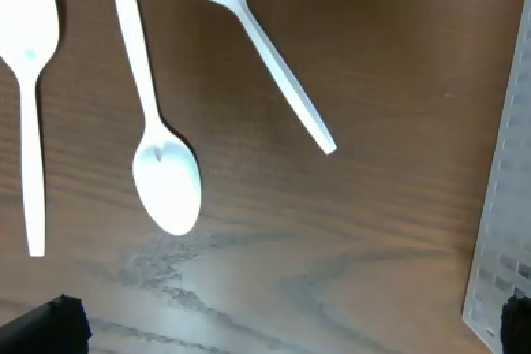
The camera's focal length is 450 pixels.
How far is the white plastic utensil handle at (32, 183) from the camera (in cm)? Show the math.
True size ≈ 10.4 cm
Endpoints: (28, 76), (36, 256)
Size in the image = √((36 - 28)² + (256 - 76)²) = 180 px
Distance = focal length · true size / size in the image = 450 · 10.4 / 180 = 26.0 cm
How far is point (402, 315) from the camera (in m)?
0.285
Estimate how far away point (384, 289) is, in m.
0.283
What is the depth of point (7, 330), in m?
0.074
